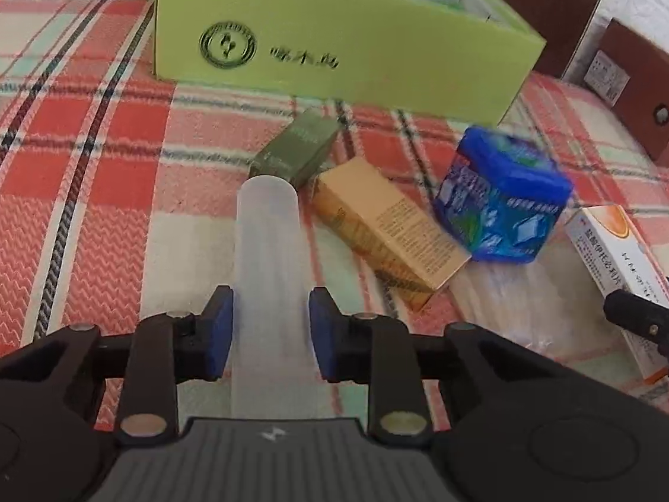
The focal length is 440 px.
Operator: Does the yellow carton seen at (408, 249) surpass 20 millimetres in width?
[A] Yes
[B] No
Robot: A
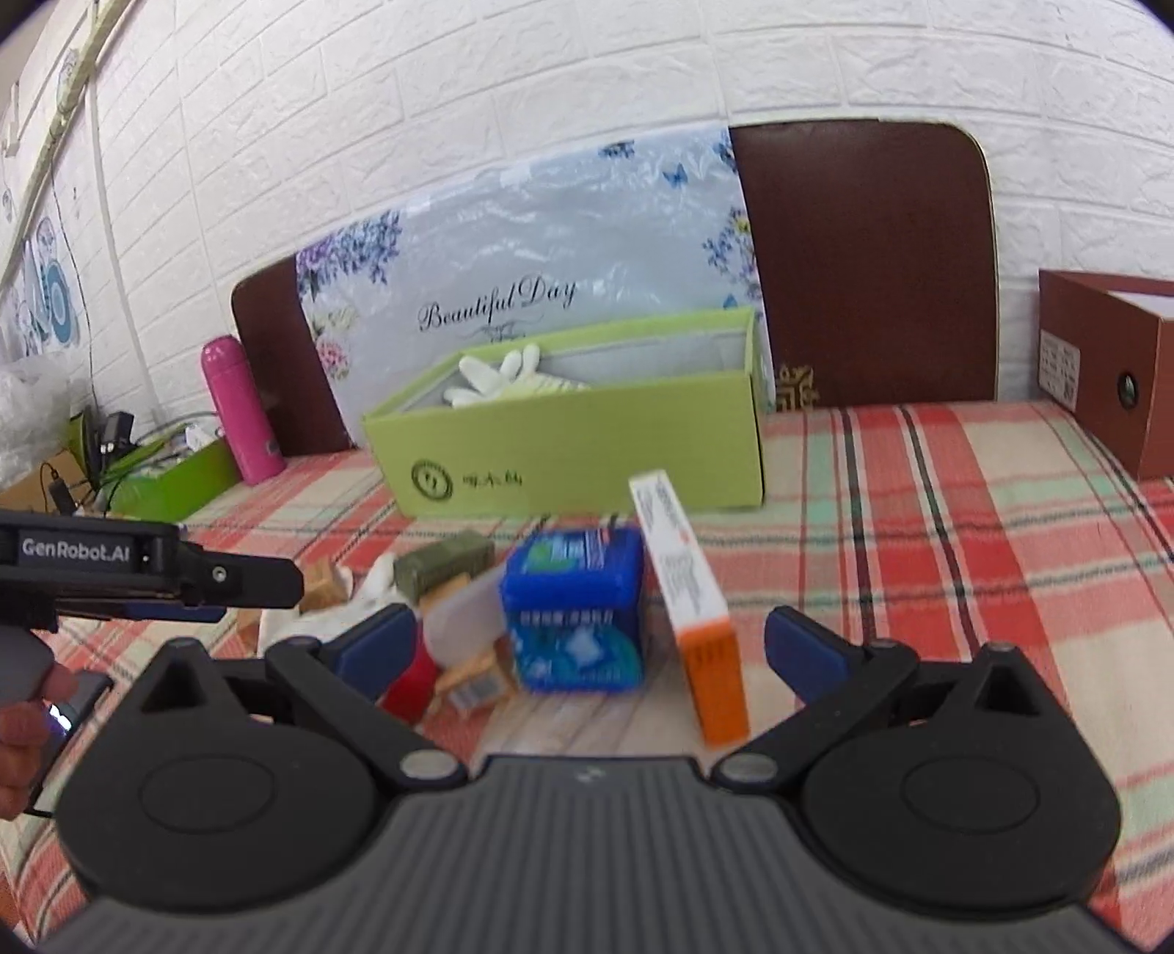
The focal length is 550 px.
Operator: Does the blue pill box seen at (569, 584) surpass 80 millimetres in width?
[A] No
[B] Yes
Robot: A
